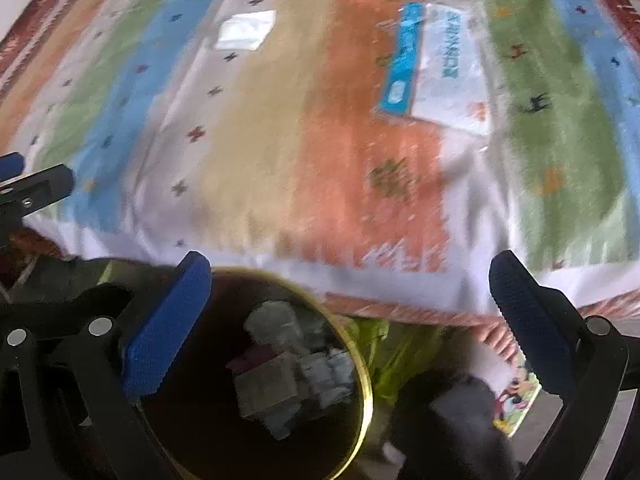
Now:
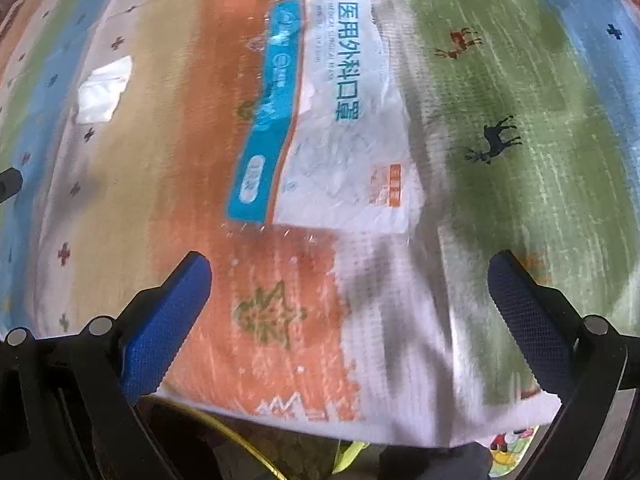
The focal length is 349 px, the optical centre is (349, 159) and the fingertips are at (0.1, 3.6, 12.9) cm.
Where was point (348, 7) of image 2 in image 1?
[453, 15]
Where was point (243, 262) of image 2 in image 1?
[378, 144]
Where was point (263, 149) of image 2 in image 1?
[402, 79]
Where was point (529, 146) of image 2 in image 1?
[556, 110]
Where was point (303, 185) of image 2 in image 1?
[429, 100]
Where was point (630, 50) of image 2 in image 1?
[625, 74]
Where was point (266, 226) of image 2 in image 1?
[401, 122]
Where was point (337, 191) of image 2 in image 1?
[449, 107]
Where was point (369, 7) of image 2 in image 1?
[466, 19]
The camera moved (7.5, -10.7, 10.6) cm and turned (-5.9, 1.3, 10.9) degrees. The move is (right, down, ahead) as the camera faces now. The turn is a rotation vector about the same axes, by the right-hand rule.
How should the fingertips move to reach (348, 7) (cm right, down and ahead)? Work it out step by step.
In image 1: (453, 15)
Lens distortion: too large to triangulate
Estimated depth ≈ 23.8 cm
Right of the camera ≈ -0.1 cm
Down from the camera ≈ -11.1 cm
From the fingertips = (right, down, depth) - fingertips = (-0.1, -11.1, 23.8) - (0.1, 3.6, 12.9) = (-0.2, -14.7, 10.9) cm
Would the fingertips close on that exact spot? no
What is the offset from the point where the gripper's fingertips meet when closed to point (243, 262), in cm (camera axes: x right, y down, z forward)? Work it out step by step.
In image 1: (378, 144)
Lens distortion: small
Without the rotation = (378, 144) rotated by (5.9, -1.3, -10.9) degrees = (364, 103)
Parallax in y = 103 - 262 = -159 px
Pixels from centre = 103 - 159 = -56 px
Depth = (focal length × move down - pixels from centre × move ahead) / parallax = (349 × (-10.7) - (-56) × 10.6) / (-159) = (-3734.3 - (-593.6)) / (-159) = -3140.7 / (-159) = 19.8 cm
Right of the camera ≈ -6.4 cm
Down from the camera ≈ 6.2 cm
From the fingertips = (right, down, depth) - fingertips = (-6.4, 6.2, 19.8) - (0.1, 3.6, 12.9) = (-6.5, 2.6, 6.9) cm
Would the fingertips close on that exact spot? no
